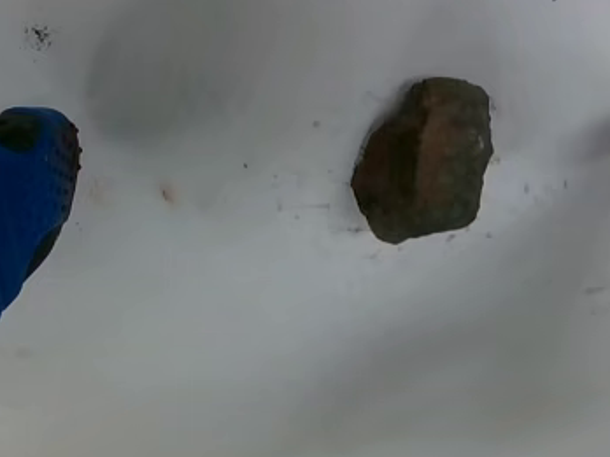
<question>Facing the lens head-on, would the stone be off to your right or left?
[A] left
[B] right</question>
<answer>A</answer>
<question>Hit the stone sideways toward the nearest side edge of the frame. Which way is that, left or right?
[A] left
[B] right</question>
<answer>B</answer>
